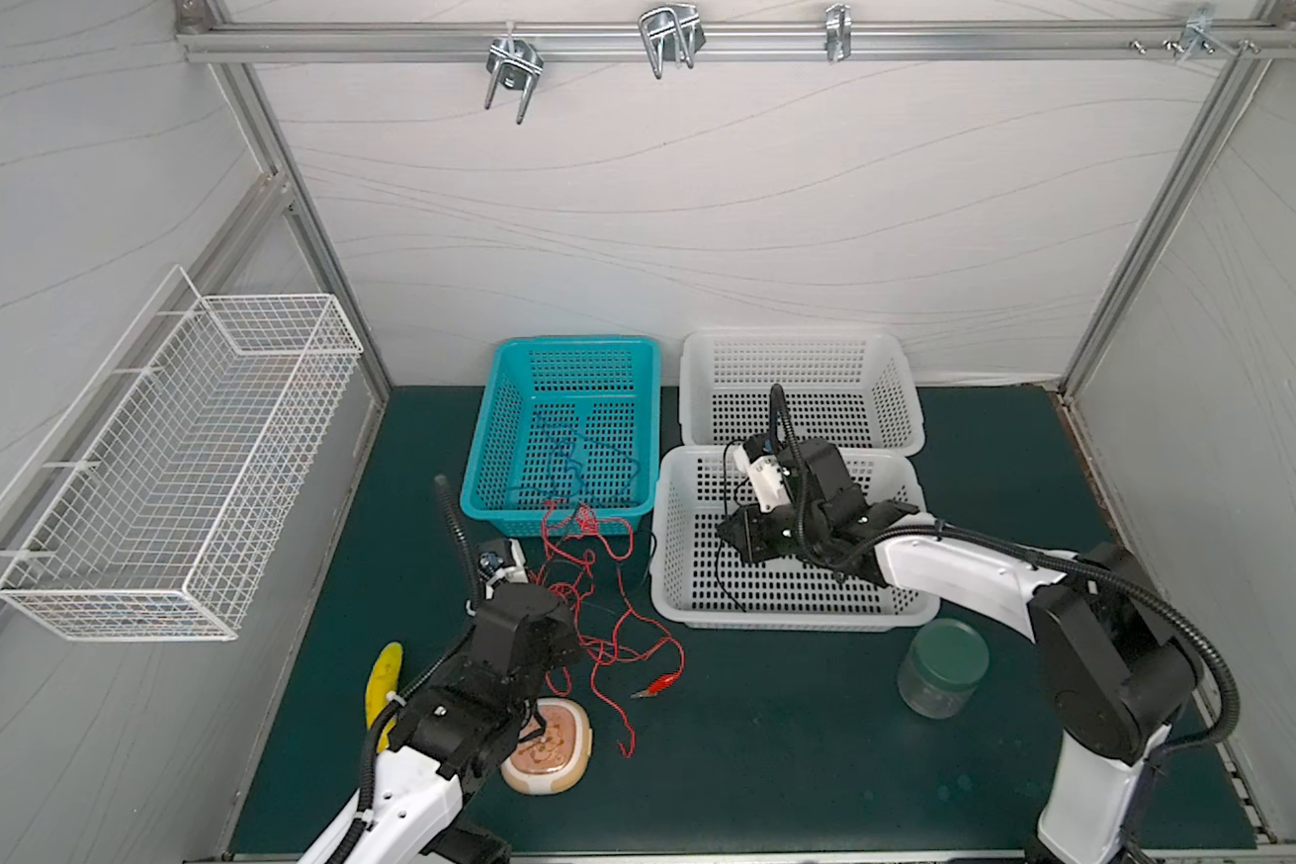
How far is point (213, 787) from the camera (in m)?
0.818
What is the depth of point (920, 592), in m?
0.657
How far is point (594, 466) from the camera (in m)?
1.133
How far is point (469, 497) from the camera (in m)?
0.974
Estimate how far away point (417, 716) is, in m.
0.569
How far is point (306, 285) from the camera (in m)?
1.075
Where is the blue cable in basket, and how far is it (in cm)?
(590, 465), 113.4 cm
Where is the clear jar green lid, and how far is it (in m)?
(943, 667), 0.815 m
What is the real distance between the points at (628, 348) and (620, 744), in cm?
61.0
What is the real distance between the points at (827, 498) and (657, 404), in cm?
41.4
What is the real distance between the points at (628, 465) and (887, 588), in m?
0.543
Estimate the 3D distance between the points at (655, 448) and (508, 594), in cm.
42.9
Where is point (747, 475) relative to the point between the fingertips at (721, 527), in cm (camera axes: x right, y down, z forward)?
3.0, -6.9, -6.9
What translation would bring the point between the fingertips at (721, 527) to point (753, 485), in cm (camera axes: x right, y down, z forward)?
3.7, -5.7, -7.8
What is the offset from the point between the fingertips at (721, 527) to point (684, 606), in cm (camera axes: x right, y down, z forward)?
-4.8, 10.9, 3.6
